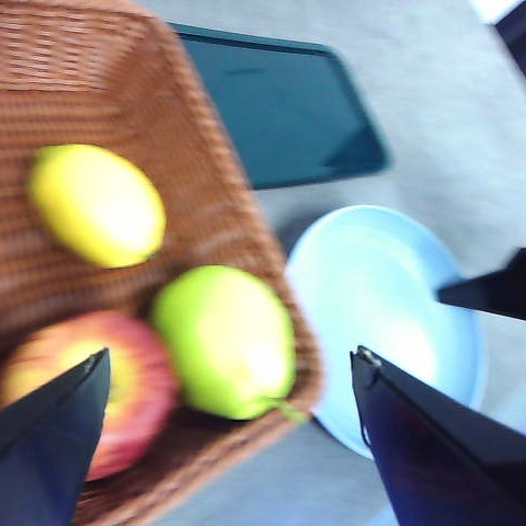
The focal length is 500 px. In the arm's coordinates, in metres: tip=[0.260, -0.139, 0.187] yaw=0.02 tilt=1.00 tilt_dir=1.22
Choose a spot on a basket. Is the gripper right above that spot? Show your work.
Basket: pixel (7, 219)
Where the gripper would land: (68, 477)
Offset right in the image ~ -0.058 m
Offset up in the image ~ 0.131 m
Image right, in the arm's axes = (cos(yaw), sin(yaw)) = (cos(0.02), sin(0.02)) = (1.000, 0.020)
Image up, in the arm's axes = (-sin(yaw), cos(yaw)) = (-0.020, 1.000)
Move = offset right * image right + offset up * image up = -0.058 * (1.000, 0.020) + 0.131 * (-0.020, 1.000) = (-0.061, 0.130) m
New position = tip + move = (0.260, -0.139) + (-0.061, 0.130) = (0.199, -0.009) m
Distance to move = sqrt((-0.061)**2 + 0.130**2) = 0.144 m
Lined up (within 0.02 m)? 0.144 >= 0.02, so no
